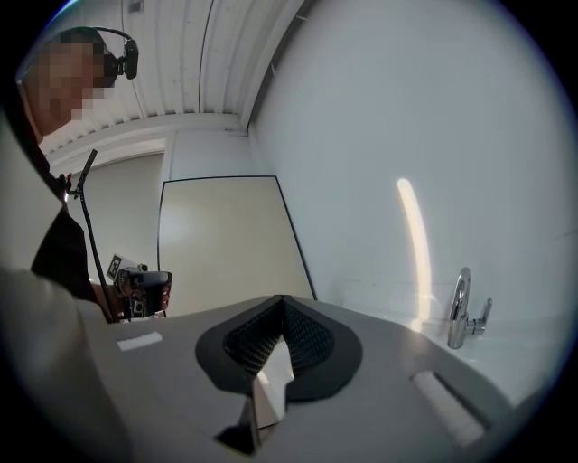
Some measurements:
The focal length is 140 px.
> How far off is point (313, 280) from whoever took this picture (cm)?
88.0
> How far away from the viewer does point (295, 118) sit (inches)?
32.0
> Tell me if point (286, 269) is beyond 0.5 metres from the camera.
Yes
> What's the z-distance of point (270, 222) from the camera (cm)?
97.1
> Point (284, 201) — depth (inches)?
43.1
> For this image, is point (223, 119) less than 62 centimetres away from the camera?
No
